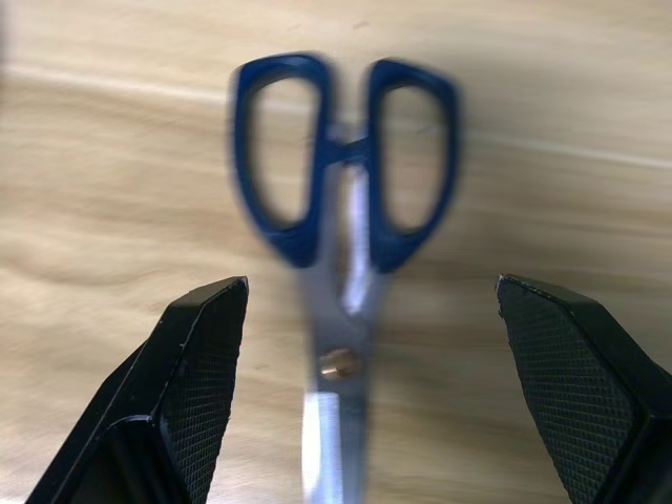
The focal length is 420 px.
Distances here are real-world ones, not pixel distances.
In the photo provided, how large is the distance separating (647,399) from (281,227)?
11.5cm

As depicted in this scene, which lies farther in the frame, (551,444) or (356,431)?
(356,431)

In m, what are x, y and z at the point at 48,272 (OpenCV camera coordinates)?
(-0.100, 0.007, 0.143)

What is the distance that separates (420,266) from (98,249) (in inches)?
4.50

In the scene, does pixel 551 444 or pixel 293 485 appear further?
pixel 293 485

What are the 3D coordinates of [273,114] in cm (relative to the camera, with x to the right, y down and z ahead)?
(-2.4, -5.4, 16.0)

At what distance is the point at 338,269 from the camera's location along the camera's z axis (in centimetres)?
14.7

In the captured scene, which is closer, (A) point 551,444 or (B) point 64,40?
(A) point 551,444

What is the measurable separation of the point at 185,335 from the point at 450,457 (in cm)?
10.3

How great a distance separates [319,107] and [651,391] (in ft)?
0.443

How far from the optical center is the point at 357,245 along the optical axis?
0.492 feet

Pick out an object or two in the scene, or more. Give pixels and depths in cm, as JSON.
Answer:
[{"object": "blue scissors", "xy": [342, 209], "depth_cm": 15.3}]

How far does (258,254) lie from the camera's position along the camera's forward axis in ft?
0.483

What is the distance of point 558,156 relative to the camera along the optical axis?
163 millimetres

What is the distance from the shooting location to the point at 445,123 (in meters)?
0.164

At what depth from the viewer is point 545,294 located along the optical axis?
0.272ft

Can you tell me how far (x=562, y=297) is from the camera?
0.263 feet

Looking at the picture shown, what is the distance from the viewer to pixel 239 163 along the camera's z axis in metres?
0.153
